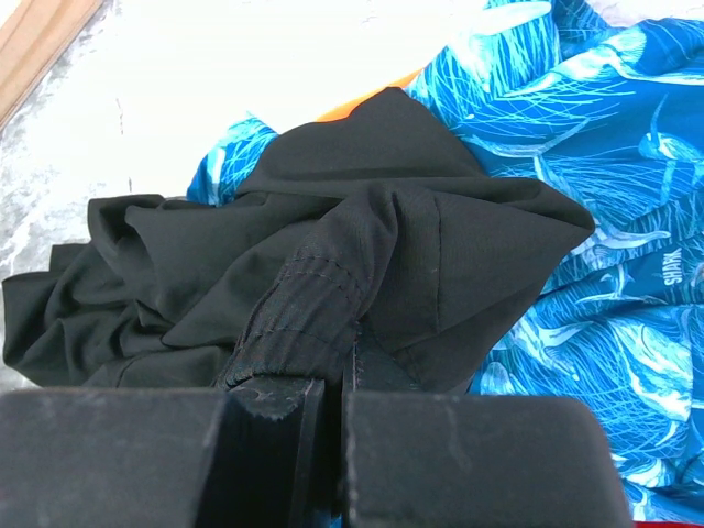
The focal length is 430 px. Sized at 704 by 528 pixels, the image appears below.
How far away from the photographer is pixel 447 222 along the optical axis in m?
0.157

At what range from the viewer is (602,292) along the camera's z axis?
239 millimetres

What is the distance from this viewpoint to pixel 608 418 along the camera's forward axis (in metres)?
0.239

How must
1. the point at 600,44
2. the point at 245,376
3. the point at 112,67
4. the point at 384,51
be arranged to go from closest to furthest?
the point at 245,376
the point at 600,44
the point at 384,51
the point at 112,67

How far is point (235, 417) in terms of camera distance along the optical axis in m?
0.036

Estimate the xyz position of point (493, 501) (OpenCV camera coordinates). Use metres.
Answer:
(0.009, 0.016, 0.029)

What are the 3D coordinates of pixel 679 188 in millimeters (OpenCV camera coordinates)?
(139, -32, 186)

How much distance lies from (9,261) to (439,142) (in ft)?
1.307

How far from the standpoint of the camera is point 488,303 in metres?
0.164

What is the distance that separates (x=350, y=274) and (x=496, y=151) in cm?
11.7

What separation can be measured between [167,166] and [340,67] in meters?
0.157

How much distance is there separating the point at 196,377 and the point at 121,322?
116 millimetres

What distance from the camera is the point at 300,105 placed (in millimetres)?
321

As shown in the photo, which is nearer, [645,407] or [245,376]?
[245,376]

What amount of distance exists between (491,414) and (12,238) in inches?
18.50

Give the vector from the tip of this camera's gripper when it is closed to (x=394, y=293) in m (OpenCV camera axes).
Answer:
(0.017, -0.007, 0.006)

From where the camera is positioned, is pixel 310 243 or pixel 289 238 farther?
pixel 289 238

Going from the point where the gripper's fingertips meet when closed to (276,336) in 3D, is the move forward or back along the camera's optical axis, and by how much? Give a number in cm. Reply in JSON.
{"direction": "back", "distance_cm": 5.1}

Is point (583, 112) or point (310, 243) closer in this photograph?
point (310, 243)

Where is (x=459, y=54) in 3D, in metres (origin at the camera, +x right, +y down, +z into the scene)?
(0.044, -0.092, 0.191)

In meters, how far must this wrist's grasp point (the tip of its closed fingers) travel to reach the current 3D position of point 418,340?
0.030

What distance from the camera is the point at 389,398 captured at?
0.034 metres

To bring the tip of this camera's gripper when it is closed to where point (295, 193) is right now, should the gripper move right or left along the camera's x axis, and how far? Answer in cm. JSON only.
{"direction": "left", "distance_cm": 2.5}

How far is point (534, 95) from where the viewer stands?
185 millimetres

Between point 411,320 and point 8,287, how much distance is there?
0.335 m

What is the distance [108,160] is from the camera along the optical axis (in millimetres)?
352

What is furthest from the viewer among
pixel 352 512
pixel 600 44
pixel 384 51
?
pixel 384 51
